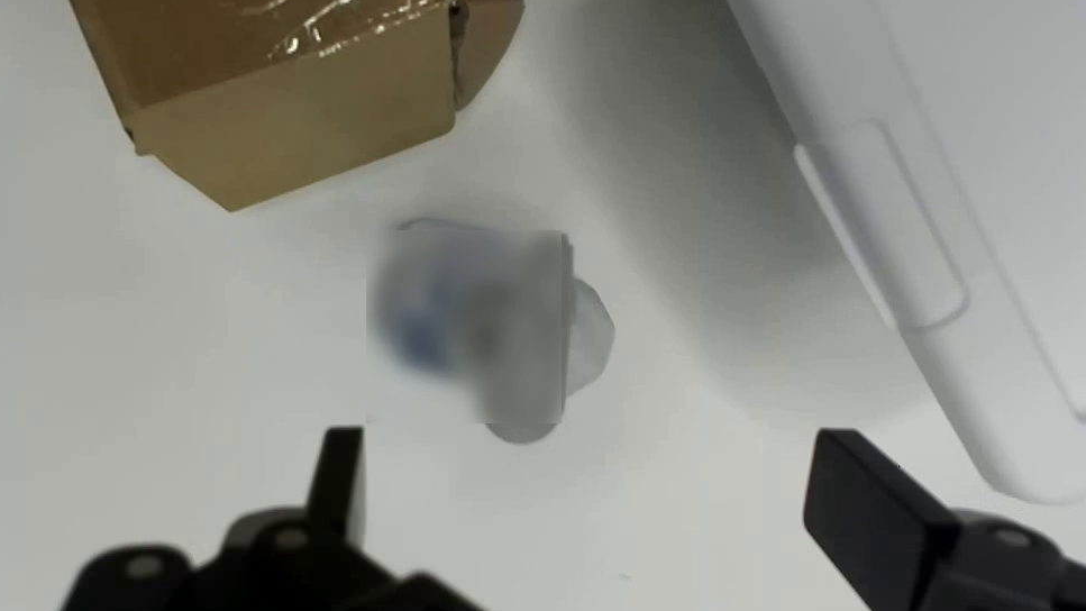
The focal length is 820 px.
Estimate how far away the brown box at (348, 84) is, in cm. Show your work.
Real span ≈ 12.7 cm
Edges: (106, 84), (482, 84)
Span in pixels = 482 - 106 = 376 px
Depth = focal length * real span / span in pixels = 820 * 12.7 / 376 = 27.7 cm
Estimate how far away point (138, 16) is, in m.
0.27
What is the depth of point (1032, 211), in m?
0.22
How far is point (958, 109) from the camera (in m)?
0.22
